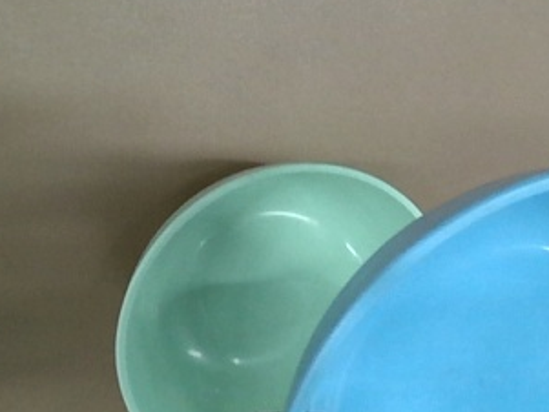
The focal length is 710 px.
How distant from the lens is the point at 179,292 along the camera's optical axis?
0.956 ft

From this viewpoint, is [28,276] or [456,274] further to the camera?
[28,276]

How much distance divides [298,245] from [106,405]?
0.11 m

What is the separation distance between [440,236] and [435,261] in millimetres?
45

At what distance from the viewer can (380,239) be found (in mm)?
295

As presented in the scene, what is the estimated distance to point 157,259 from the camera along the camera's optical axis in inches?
10.18

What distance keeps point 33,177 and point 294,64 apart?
0.377ft

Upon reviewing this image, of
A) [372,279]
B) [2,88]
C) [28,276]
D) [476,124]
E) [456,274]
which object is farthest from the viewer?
[476,124]

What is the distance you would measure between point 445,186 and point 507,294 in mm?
168

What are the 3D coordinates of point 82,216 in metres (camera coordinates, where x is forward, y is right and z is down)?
(0.292, -0.077, 0.004)

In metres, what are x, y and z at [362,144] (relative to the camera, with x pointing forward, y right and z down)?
(0.320, 0.040, -0.028)

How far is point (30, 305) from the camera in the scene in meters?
0.29

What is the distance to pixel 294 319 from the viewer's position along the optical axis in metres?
0.31

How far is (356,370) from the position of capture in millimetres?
176

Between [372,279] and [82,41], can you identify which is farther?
[82,41]

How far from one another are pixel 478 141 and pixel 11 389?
0.24 m

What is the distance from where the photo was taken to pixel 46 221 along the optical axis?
0.29 meters

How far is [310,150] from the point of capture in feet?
1.03

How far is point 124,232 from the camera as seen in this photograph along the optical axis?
0.30 metres

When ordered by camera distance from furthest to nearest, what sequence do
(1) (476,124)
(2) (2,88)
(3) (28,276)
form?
(1) (476,124), (3) (28,276), (2) (2,88)

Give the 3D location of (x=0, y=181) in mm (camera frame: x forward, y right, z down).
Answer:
(280, -104, -10)

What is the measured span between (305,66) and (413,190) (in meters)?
0.08

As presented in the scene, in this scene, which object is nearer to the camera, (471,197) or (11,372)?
(471,197)
